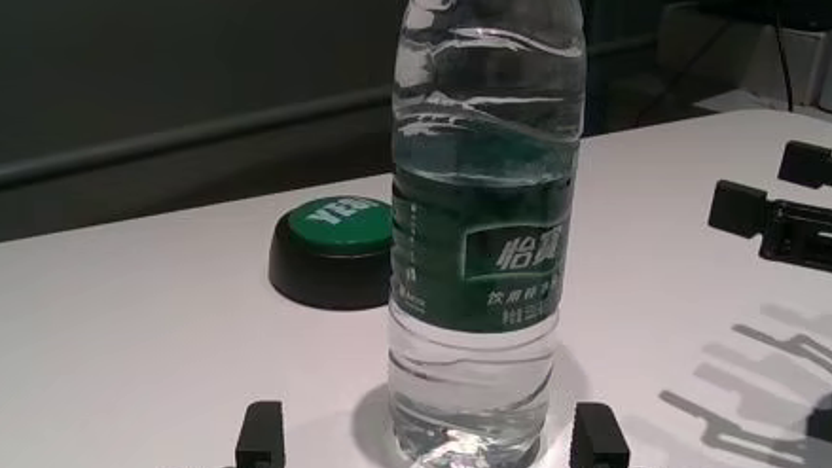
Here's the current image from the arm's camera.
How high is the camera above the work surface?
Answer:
Approximately 21 centimeters.
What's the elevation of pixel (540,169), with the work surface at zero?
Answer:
Approximately 13 centimeters.
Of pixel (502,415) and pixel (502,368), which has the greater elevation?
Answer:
Pixel (502,368).
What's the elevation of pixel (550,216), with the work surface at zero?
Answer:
Approximately 11 centimeters.
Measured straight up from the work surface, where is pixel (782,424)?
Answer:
Approximately 0 centimeters.
